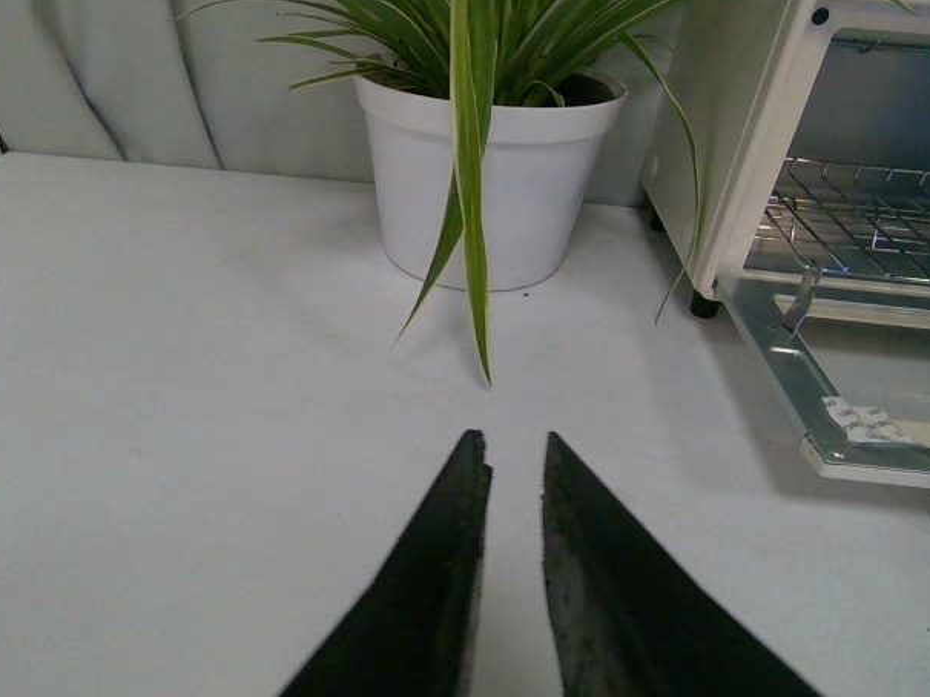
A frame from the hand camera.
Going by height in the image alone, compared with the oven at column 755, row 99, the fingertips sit lower.
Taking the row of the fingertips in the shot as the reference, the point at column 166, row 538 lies below it.
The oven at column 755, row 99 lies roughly 30.8 cm from the fingertips.
